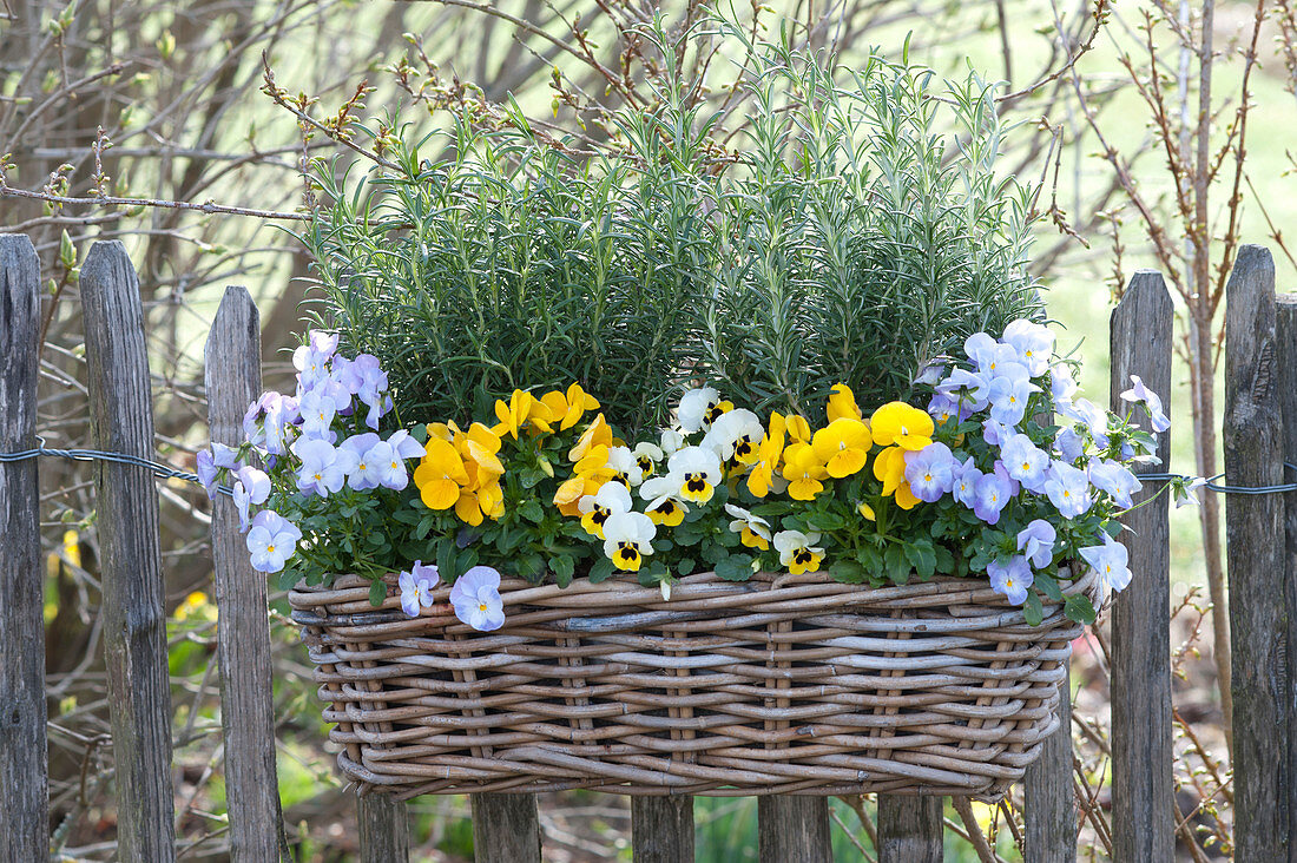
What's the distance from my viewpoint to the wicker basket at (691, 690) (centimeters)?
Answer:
118.5
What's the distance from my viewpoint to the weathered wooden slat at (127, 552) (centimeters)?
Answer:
131.4
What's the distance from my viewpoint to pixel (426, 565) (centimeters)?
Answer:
117.7
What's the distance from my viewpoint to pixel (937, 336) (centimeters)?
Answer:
118.8
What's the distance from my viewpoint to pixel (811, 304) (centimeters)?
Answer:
120.6
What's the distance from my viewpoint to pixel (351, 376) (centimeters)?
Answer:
118.5
